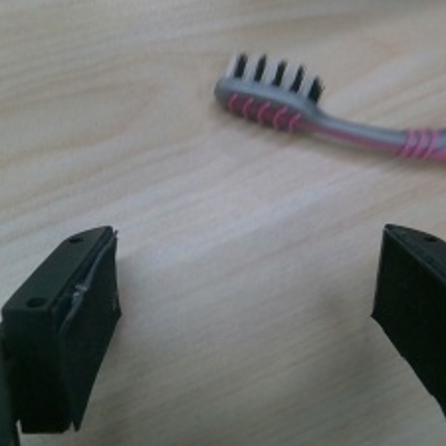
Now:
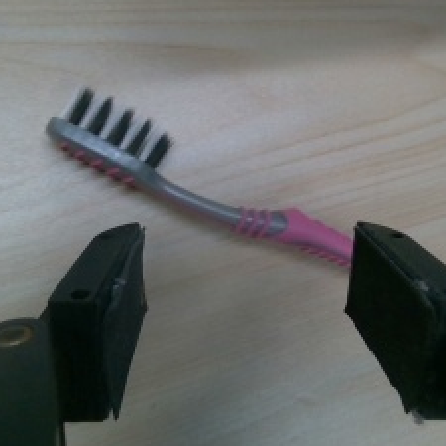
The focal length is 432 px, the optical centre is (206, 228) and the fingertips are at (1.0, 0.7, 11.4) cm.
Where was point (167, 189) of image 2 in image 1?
[330, 124]
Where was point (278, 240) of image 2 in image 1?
out of view
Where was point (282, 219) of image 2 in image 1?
out of view
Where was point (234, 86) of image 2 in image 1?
[359, 41]
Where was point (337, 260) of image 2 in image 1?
out of view
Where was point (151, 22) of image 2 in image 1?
[275, 6]
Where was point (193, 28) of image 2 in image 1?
[312, 2]
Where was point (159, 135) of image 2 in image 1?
[313, 77]
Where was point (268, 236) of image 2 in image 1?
[436, 153]
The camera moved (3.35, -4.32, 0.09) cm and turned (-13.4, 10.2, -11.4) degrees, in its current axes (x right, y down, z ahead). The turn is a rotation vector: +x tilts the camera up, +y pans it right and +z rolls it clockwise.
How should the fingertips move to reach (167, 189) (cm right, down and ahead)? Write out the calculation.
In image 1: (330, 124)
Lens distortion: small
Without the rotation = (330, 124) rotated by (13.4, -10.2, 11.4) degrees = (286, 37)
Shift in y = 37 - 189 = -152 px
Pixels from centre = 37 - 228 = -191 px
Depth = (focal length · move down - pixels from centre · move ahead) / shift = (432 · (-4.32) - (-191) · 0.09) / (-152) = (-1866.24 - (-17.19)) / (-152) = -1849.05 / (-152) = 12.2 cm
Right of the camera = (x - centre x) · depth / focal length = (167 - 206) · 12.2 / 432 = -1.1 cm
Down from the camera = (y - centre y) · depth / focal length = (189 - 228) · 12.2 / 432 = -1.1 cm
From the fingertips = (right, down, depth) - fingertips = (-1.1, -1.1, 12.2) - (1.0, 0.7, 11.4) = (-2.1, -1.8, 0.8) cm
Between the fingers? maybe
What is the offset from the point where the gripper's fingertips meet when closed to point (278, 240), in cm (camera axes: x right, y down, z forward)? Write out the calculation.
In image 1: out of view, so can't triangulate
Estimated depth ≈ 13.2 cm
Right of the camera = (x - centre x) · depth / focal length = (278 - 206) · 13.2 / 432 = 2.2 cm
Down from the camera = (y - centre y) · depth / focal length = (240 - 228) · 13.2 / 432 = 0.4 cm
From the fingertips = (right, down, depth) - fingertips = (2.2, 0.4, 13.2) - (1.0, 0.7, 11.4) = (1.2, -0.3, 1.8) cm
Between the fingers? no
